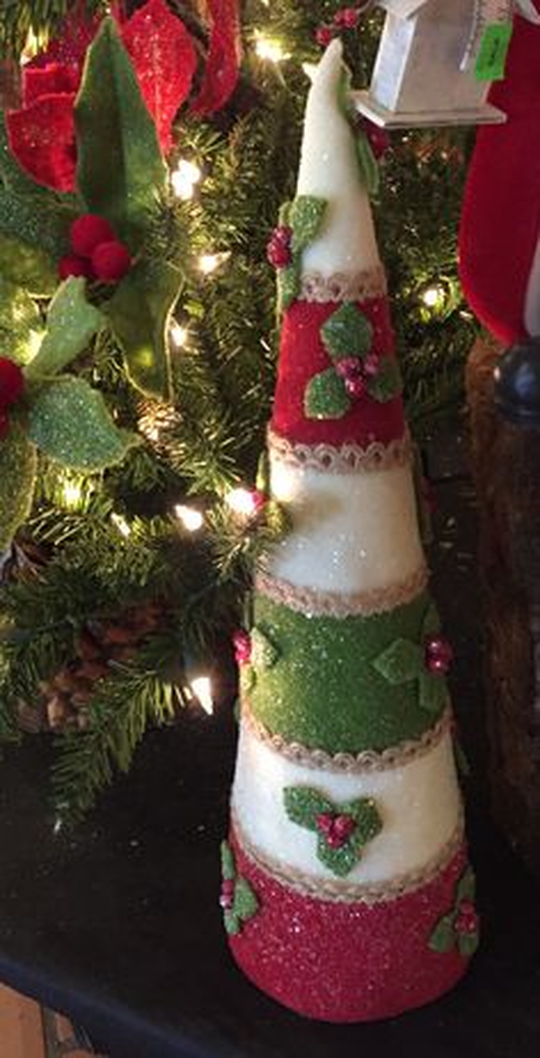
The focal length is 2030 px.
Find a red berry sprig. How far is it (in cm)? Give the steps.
Location: (94, 250)
Opposite edges: (74, 220), (117, 280)
Size in the image = sqrt((117 - 74)^2 + (280 - 220)^2) = 74 px
Actual size: about 3.3 cm
Depth = focal length * actual size / size in the image = 2030 * 3.3 / 74 = 90.5 cm
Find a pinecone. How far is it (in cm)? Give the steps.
Location: (90, 669)
Opposite edges: (28, 731), (154, 603)
Size in the image = sqrt((154 - 28)^2 + (731 - 603)^2) = 180 px
Actual size: about 9.9 cm
Depth = focal length * actual size / size in the image = 2030 * 9.9 / 180 = 111.7 cm
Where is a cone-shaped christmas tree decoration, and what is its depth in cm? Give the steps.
Location: (346, 646)
Opposite edges: (332, 49), (353, 1017)
Size in the image = sqrt((353 - 332)^2 + (1017 - 49)^2) = 968 px
Actual size: about 42.2 cm
Depth = focal length * actual size / size in the image = 2030 * 42.2 / 968 = 88.5 cm
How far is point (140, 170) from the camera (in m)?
0.907
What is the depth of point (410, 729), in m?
0.891
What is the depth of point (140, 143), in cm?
90.2
